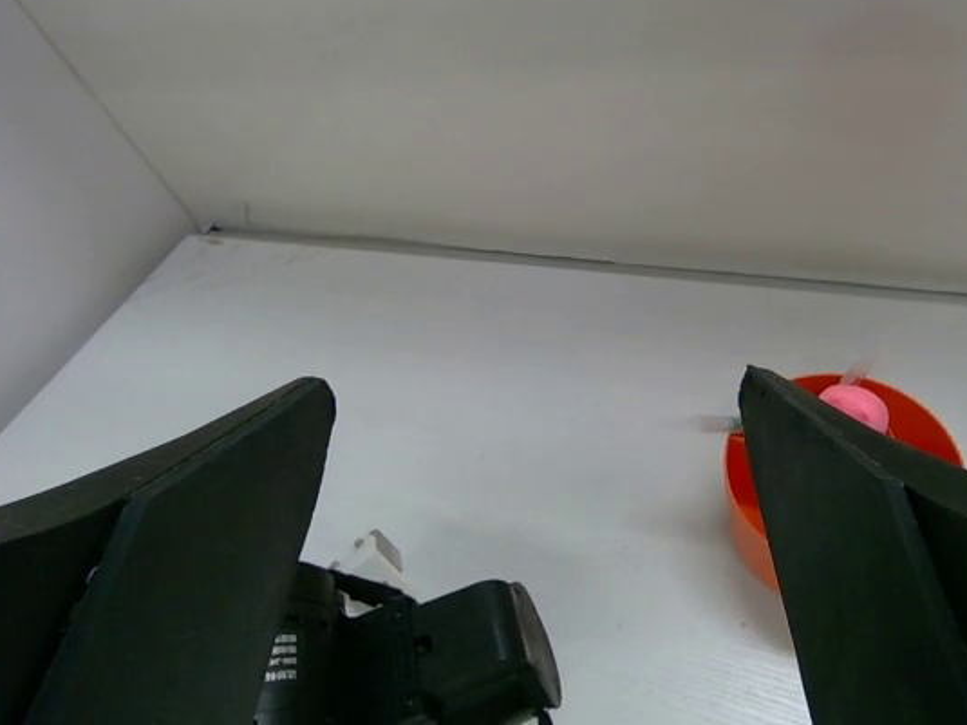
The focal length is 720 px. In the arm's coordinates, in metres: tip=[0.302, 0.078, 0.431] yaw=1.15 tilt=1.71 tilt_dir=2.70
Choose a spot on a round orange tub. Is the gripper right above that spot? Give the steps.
Round orange tub: pixel (915, 427)
Going straight down, the gripper lands: below the picture
Error right in the picture ≈ 0.185 m
Error up in the picture ≈ 0.197 m
Picture right, in the arm's axes = (cos(yaw), sin(yaw)) = (cos(1.15), sin(1.15)) = (0.408, 0.913)
Picture up, in the arm's axes = (-sin(yaw), cos(yaw)) = (-0.913, 0.408)
Move = error right * picture right + error up * picture up = 0.185 * (0.408, 0.913) + 0.197 * (-0.913, 0.408) = (-0.104, 0.249) m
New position = tip + move = (0.302, 0.078) + (-0.104, 0.249) = (0.198, 0.327) m
Length of the move = sqrt((-0.104)^2 + 0.249^2) = 0.270 m
Lined up (within 0.02 m)? 0.270 >= 0.02, so no
